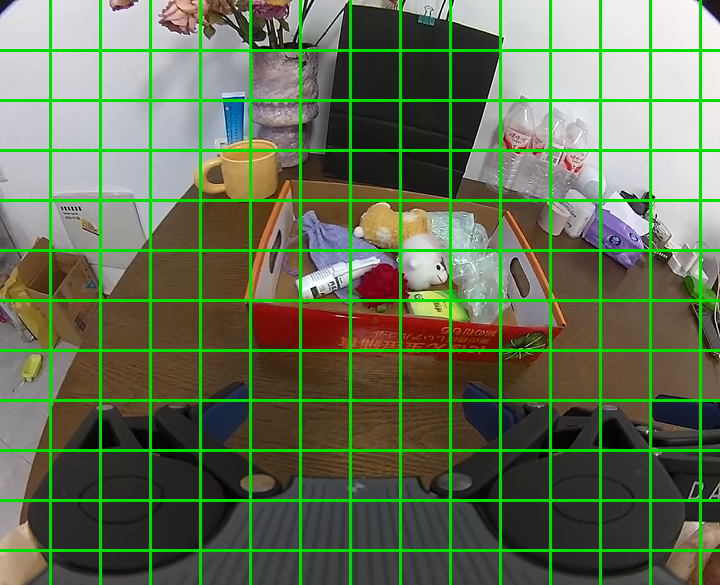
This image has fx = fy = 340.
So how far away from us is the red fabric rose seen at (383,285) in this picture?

38.2 cm

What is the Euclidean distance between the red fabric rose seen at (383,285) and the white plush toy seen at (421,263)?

5.6 cm

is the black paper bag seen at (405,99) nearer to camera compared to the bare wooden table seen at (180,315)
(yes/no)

No

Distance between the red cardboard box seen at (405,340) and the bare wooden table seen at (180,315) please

25.7 cm

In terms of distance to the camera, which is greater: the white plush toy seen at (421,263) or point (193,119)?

Point (193,119)

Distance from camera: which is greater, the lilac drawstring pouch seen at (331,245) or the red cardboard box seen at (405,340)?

The lilac drawstring pouch

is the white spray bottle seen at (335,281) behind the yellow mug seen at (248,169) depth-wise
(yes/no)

No

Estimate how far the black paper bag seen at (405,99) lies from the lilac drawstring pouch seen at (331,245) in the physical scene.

28.5 cm

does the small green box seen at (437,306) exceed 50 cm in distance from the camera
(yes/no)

No

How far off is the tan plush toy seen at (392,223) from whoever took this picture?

42.9 cm

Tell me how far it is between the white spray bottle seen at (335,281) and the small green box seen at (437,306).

11.9 cm

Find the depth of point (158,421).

8.1 cm

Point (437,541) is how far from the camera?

4.3 cm

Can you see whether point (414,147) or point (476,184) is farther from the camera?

Point (476,184)

